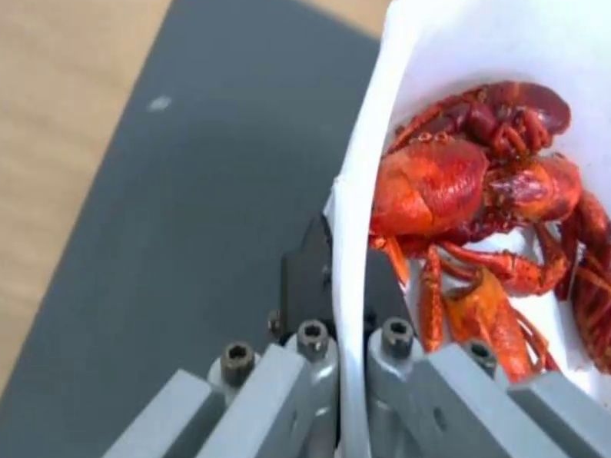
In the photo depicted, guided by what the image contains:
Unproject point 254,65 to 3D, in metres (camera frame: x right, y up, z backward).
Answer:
(-0.047, 0.111, -0.339)

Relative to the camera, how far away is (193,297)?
0.823 feet

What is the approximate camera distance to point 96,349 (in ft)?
0.728

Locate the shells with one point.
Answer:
(512, 270)

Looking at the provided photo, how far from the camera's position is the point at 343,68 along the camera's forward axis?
0.369m

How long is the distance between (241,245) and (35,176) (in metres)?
0.146

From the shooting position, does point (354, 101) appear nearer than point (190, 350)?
No

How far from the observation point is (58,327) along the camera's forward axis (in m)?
0.220

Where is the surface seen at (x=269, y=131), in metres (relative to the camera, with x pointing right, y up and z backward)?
(-0.031, 0.062, -0.318)

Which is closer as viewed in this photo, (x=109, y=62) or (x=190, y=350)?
(x=190, y=350)

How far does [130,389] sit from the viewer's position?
0.220 m

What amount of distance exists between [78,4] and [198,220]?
0.185 meters

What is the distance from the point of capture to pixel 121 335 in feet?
0.751

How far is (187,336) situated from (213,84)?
0.542ft

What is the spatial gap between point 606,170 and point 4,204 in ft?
1.222

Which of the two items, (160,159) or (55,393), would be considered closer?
(55,393)

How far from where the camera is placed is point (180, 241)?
0.859 ft

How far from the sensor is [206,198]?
0.280 m
